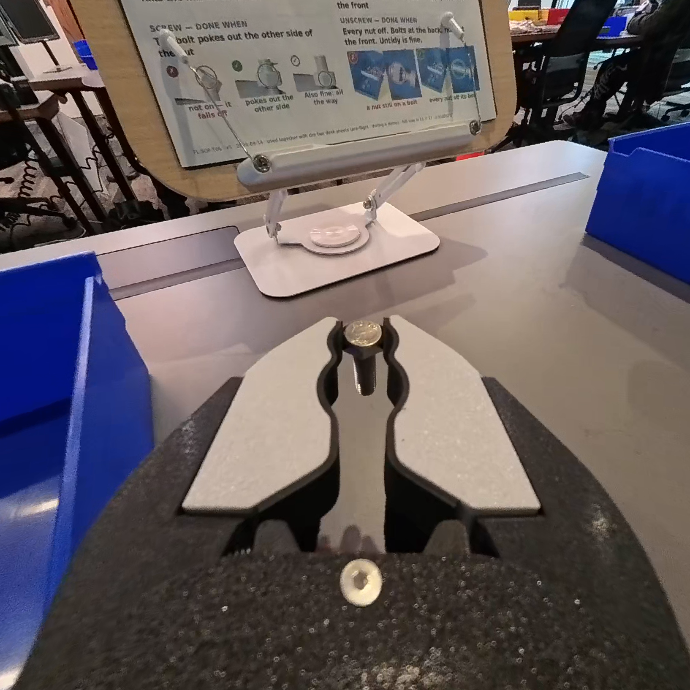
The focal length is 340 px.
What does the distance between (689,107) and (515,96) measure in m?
4.943

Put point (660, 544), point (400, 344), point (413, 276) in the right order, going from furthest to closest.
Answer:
1. point (413, 276)
2. point (660, 544)
3. point (400, 344)

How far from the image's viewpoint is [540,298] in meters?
0.325

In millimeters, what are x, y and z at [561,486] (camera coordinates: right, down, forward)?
(42, 28, 64)

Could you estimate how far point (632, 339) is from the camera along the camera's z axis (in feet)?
0.909

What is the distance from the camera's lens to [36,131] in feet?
7.080

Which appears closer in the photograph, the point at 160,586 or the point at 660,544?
the point at 160,586

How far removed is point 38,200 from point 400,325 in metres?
2.963

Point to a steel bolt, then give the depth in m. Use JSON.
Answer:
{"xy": [363, 361], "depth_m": 0.137}

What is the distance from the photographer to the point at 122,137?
157.0cm

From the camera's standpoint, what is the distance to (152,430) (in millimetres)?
251

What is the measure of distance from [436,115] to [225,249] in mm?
282

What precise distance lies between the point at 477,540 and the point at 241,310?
0.320 metres

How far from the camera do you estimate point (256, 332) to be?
1.049 feet

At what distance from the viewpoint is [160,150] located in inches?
9.47

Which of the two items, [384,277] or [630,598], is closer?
[630,598]

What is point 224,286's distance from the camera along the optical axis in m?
0.378

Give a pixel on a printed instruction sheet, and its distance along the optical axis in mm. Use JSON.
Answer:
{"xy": [308, 50], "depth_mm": 255}

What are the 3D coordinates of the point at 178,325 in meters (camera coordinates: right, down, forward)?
(-0.157, -0.019, 0.335)

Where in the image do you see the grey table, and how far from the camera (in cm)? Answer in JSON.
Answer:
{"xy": [531, 378], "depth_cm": 25.6}
